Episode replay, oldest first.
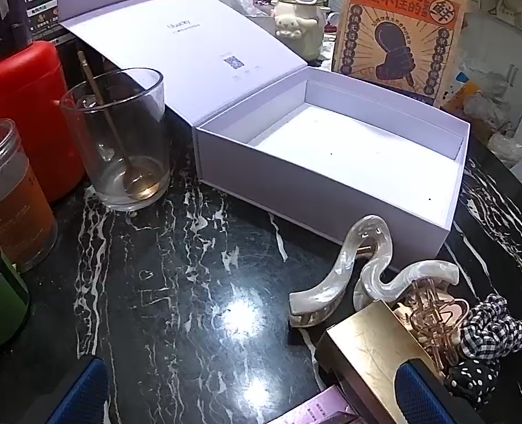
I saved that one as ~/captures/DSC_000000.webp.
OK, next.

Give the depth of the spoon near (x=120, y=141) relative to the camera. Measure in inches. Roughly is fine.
About 10 inches.
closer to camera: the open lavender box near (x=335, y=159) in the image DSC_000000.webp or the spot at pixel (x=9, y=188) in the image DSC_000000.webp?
The closer one is the spot at pixel (x=9, y=188) in the image DSC_000000.webp.
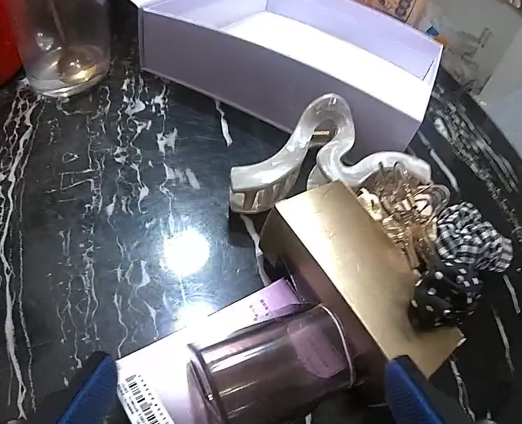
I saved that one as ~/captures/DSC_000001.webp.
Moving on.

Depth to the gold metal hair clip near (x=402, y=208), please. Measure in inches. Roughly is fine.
Roughly 7 inches.
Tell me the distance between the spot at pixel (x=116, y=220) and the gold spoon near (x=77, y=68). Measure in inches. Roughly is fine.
About 5 inches.
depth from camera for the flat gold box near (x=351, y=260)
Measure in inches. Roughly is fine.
Around 6 inches.
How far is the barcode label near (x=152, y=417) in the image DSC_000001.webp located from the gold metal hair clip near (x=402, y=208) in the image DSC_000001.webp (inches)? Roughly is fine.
6 inches or so.
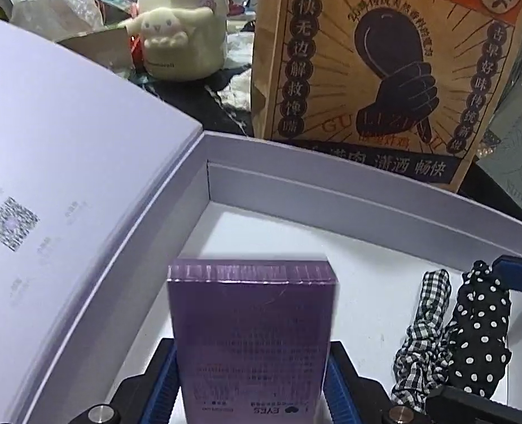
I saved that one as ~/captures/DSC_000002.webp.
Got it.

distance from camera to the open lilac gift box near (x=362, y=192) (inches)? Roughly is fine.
8 inches or so.
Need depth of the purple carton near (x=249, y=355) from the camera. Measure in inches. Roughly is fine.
Around 4 inches.
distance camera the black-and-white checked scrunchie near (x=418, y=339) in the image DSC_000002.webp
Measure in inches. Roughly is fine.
Approximately 6 inches.
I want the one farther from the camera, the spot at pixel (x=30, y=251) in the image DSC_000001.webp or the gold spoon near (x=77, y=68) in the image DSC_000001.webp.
The gold spoon near (x=77, y=68) in the image DSC_000001.webp, it's more distant.
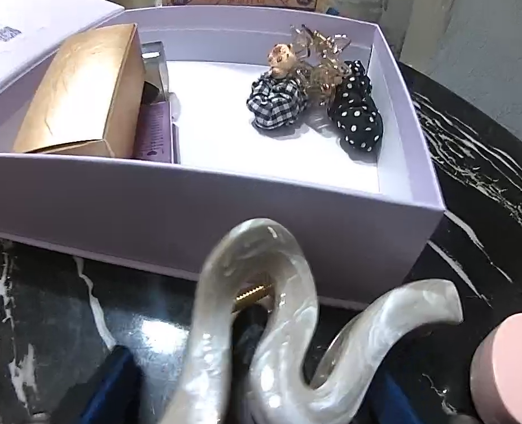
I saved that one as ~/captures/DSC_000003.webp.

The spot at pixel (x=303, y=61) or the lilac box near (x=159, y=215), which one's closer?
Looks like the lilac box near (x=159, y=215).
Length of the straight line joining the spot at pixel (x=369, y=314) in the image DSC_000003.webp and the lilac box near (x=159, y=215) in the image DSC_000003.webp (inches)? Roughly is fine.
About 3 inches, straight-line.
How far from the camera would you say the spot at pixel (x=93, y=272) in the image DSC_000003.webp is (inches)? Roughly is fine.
Roughly 5 inches from the viewpoint.
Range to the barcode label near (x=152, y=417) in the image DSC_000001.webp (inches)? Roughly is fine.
I'd say 4 inches.
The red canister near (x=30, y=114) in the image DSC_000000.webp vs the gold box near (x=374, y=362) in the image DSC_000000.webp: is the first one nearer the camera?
no
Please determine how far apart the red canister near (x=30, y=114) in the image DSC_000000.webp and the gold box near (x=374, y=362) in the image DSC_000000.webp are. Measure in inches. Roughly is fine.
About 12 inches apart.
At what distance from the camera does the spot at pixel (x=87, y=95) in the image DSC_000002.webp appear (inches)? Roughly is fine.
The camera is 7 inches from the spot at pixel (x=87, y=95) in the image DSC_000002.webp.
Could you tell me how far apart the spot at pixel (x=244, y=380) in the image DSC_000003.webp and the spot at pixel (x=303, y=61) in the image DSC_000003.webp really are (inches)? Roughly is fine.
Roughly 7 inches.
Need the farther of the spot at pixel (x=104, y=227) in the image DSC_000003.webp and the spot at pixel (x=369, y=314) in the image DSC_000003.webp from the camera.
Looks like the spot at pixel (x=104, y=227) in the image DSC_000003.webp.
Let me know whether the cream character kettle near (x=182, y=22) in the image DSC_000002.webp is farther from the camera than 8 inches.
yes
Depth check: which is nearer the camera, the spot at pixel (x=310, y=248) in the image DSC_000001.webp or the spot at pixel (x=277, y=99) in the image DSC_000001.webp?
I'd say the spot at pixel (x=310, y=248) in the image DSC_000001.webp.
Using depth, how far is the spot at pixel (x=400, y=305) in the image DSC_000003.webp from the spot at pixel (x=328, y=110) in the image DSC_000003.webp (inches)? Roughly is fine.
About 6 inches apart.
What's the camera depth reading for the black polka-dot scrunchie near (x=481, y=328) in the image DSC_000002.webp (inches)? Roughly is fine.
Its depth is about 5 inches.
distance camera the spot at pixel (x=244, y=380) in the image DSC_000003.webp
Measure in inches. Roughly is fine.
Maybe 4 inches.
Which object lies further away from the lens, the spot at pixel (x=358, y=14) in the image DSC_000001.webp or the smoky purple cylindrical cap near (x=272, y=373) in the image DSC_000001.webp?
I'd go with the spot at pixel (x=358, y=14) in the image DSC_000001.webp.
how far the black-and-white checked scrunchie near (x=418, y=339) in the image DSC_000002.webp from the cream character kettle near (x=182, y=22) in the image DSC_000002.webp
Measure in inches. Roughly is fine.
They're about 12 inches apart.
